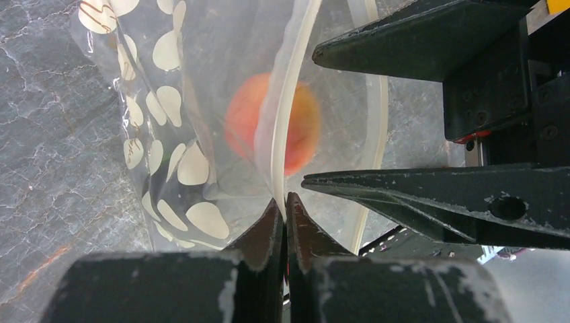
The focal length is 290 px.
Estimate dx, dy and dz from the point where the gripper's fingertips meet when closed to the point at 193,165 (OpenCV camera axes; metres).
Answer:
(-0.100, -0.016, 0.157)

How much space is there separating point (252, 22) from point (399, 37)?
8.83 inches

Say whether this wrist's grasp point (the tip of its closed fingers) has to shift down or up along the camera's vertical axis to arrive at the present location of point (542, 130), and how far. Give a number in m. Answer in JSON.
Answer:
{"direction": "up", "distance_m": 0.031}

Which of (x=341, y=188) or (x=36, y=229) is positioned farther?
(x=36, y=229)

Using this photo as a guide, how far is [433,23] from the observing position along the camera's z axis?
0.408 ft

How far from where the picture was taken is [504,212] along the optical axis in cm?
9.2

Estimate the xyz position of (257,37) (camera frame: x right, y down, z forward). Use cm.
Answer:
(-3.5, -13.6, 31.5)

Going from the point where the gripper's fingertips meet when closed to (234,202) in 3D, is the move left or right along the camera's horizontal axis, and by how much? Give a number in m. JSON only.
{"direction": "left", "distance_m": 0.059}

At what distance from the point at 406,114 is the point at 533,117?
28.8 cm

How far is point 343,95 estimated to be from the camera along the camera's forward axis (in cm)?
36.4

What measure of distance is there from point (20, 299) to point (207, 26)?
31.7 cm

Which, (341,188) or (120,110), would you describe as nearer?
(341,188)

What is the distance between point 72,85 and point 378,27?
0.281 m

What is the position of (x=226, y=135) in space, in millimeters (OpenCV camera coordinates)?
(-66, -28, 308)

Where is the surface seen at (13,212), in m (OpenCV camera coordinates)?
(-0.251, 0.046, 0.262)

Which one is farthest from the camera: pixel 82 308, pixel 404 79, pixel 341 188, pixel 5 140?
pixel 404 79

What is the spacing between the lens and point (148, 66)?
0.963 feet

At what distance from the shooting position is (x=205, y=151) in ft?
1.013

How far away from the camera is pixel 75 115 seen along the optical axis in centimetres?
27.3

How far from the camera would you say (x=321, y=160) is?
36.0 centimetres

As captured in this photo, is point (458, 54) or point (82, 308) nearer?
point (82, 308)

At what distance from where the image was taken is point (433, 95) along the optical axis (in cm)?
41.1

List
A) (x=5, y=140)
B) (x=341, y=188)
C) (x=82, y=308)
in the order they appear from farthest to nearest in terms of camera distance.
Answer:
1. (x=5, y=140)
2. (x=341, y=188)
3. (x=82, y=308)

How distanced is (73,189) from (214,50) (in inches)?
7.70

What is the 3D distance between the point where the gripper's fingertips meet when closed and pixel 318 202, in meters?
0.218

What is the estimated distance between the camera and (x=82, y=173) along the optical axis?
27.8 centimetres

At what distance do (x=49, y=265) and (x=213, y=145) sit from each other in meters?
0.191
